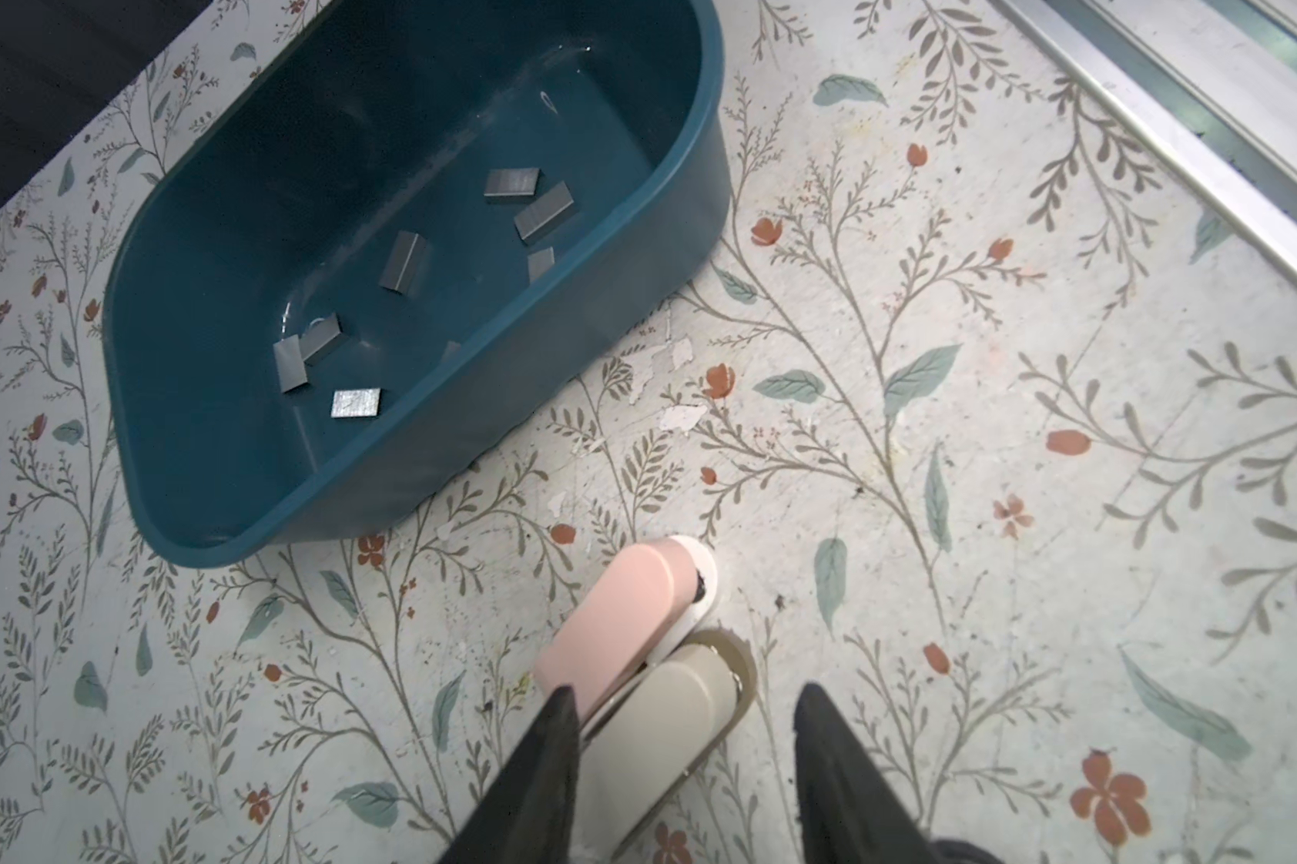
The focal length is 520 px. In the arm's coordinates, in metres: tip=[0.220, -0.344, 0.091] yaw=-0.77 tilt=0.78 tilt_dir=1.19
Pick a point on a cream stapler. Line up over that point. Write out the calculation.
Cream stapler: pixel (668, 721)
Spot straight below the gripper: (767, 646)
Gap right in the image ≈ -0.018 m
Gap up in the image ≈ -0.012 m
Image right, in the arm's axes = (cos(yaw), sin(yaw)) = (cos(-0.77), sin(-0.77)) = (0.718, -0.696)
Image up, in the arm's axes = (-sin(yaw), cos(yaw)) = (0.696, 0.718)
Move = gap right × image right + gap up × image up = -0.018 × (0.718, -0.696) + (-0.012) × (0.696, 0.718) = (-0.021, 0.004) m
New position = tip + move = (0.220, -0.344) + (-0.021, 0.004) = (0.199, -0.340) m
Length of the move = √((-0.021)² + 0.004²) = 0.021 m
Lined up already (within 0.02 m)? 0.021 ≥ 0.02, so no
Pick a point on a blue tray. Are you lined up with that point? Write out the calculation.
Blue tray: pixel (712, 125)
Spot straight below the gripper: (767, 646)
Gap right in the image ≈ 0.004 m
Gap up in the image ≈ 0.132 m
Image right, in the arm's axes = (cos(yaw), sin(yaw)) = (cos(-0.77), sin(-0.77)) = (0.718, -0.696)
Image up, in the arm's axes = (-sin(yaw), cos(yaw)) = (0.696, 0.718)
Move = gap right × image right + gap up × image up = 0.004 × (0.718, -0.696) + 0.132 × (0.696, 0.718) = (0.095, 0.092) m
New position = tip + move = (0.220, -0.344) + (0.095, 0.092) = (0.315, -0.252) m
Length of the move = √(0.095² + 0.092²) = 0.132 m
Lined up (within 0.02 m)? 0.132 ≥ 0.02, so no
